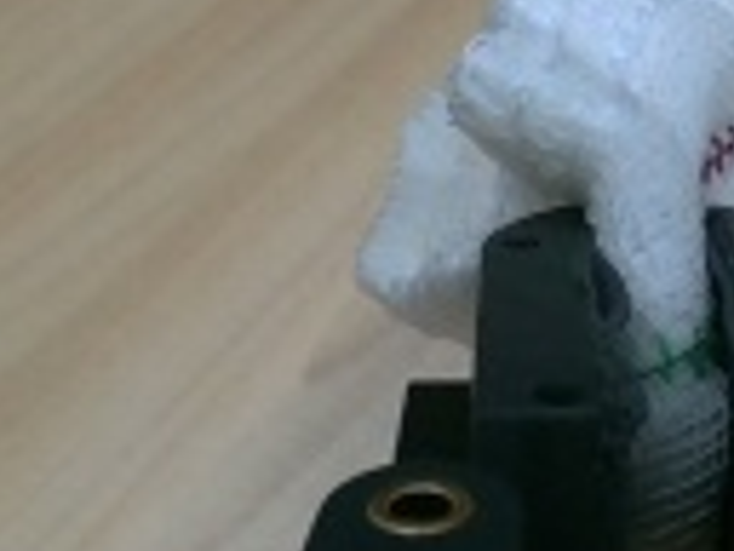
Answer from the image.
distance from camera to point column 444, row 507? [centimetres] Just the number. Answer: 7
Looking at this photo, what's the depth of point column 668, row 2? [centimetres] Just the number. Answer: 10
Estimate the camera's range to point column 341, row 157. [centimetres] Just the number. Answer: 22
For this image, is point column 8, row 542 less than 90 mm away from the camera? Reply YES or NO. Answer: NO.
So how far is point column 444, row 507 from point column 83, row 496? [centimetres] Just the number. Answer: 13
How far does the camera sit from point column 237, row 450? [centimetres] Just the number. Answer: 19
